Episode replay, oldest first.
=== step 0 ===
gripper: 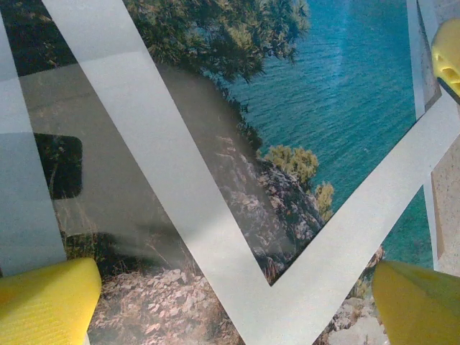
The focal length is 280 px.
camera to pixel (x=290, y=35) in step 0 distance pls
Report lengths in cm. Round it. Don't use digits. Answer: Fifteen centimetres.
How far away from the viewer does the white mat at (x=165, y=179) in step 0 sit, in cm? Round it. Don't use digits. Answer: Eleven centimetres.
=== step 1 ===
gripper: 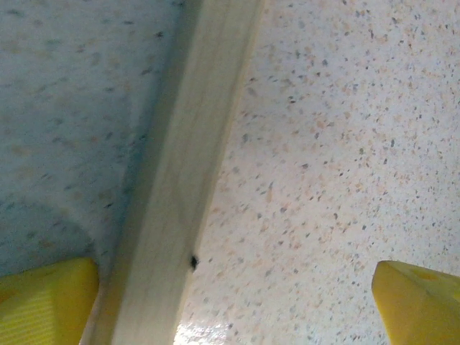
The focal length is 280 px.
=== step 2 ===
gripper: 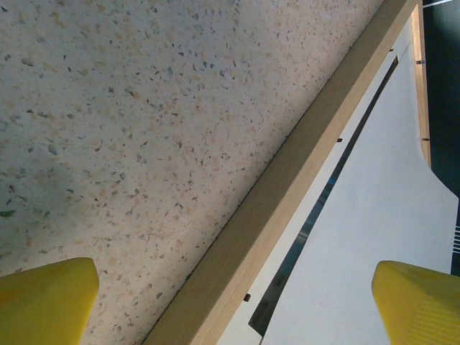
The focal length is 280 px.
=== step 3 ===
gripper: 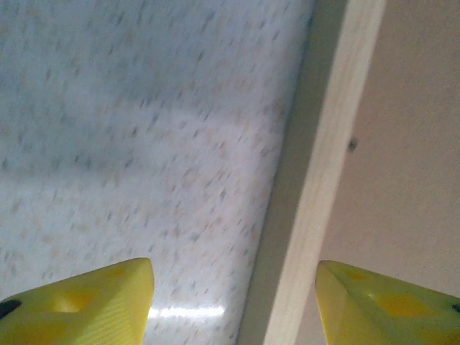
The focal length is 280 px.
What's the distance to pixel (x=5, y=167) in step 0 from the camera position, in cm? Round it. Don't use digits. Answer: Eight centimetres.
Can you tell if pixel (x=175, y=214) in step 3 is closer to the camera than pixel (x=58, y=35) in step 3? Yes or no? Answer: No.
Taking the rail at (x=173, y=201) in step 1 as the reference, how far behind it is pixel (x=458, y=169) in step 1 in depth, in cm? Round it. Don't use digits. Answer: Twelve centimetres.
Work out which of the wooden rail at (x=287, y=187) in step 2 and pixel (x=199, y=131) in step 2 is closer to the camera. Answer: Pixel (x=199, y=131) in step 2.
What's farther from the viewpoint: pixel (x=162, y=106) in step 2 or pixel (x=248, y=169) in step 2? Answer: Pixel (x=248, y=169) in step 2.
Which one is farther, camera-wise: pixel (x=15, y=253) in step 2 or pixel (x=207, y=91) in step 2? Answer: Pixel (x=207, y=91) in step 2.
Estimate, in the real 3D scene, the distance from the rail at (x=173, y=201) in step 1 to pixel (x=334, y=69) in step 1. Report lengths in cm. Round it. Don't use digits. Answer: Ten centimetres.
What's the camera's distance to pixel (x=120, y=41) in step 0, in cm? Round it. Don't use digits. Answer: Ten centimetres.
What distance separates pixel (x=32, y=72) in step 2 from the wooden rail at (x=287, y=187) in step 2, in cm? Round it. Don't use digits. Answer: Thirteen centimetres.
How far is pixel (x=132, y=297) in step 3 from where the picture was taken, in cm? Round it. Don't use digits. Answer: Eight centimetres.
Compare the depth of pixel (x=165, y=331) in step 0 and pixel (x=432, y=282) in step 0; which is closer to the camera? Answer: Pixel (x=432, y=282) in step 0.
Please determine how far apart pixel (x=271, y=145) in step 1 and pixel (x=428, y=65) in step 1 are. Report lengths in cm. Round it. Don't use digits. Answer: Twelve centimetres.
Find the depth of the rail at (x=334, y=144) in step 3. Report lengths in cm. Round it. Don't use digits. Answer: Twelve centimetres.
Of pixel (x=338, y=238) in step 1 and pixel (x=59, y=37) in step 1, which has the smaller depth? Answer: Pixel (x=59, y=37) in step 1.
